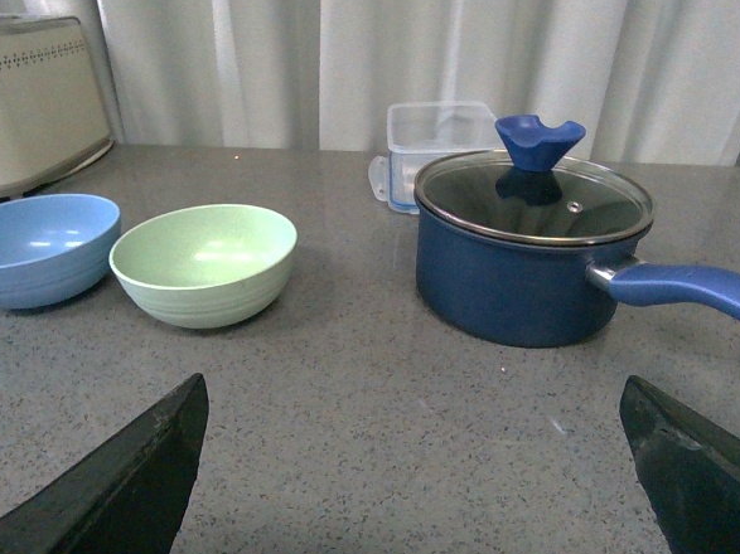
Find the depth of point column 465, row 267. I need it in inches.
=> 13.2 inches
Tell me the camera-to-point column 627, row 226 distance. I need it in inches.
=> 12.5 inches
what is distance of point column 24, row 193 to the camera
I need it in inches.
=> 23.3 inches
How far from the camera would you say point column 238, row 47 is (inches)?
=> 26.5 inches
